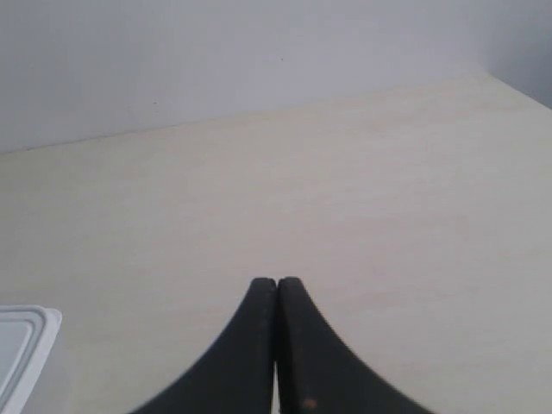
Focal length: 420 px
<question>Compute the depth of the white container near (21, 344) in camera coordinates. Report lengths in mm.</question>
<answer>271 mm.</answer>
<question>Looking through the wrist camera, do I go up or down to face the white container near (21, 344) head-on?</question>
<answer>Down.</answer>
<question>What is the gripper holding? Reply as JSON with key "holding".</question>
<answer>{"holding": null}</answer>
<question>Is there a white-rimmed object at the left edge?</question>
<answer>Yes, part of a white-rimmed object shows at the lower left edge.</answer>
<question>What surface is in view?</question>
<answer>It is a plain, pale beige surface, like a tabletop, with a light wall behind it.</answer>
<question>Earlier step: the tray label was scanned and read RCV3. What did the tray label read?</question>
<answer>It read RCV3.</answer>
